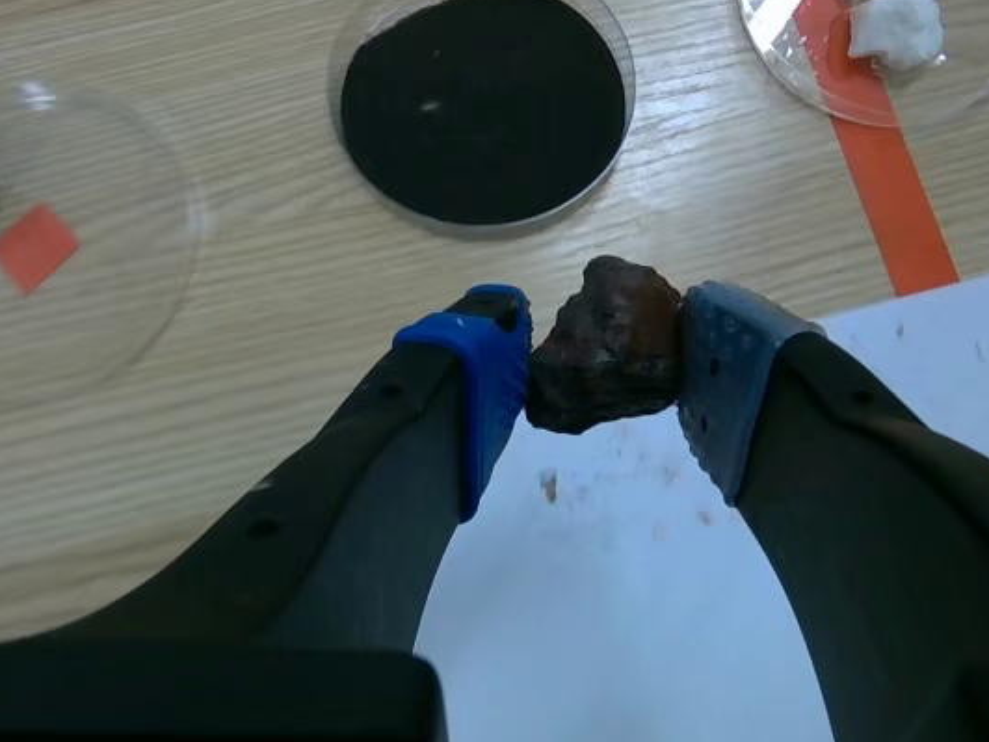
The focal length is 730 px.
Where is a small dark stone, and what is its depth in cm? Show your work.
Location: (608, 359)
Opposite edges: (604, 257), (604, 421)
Apparent span = 421 - 257 = 164 px
Physical span ≈ 3.2 cm
Distance = focal length × physical span / apparent span = 730 × 3.2 / 164 = 14.2 cm
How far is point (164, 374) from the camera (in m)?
0.203
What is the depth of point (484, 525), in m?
0.195
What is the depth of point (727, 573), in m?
0.194
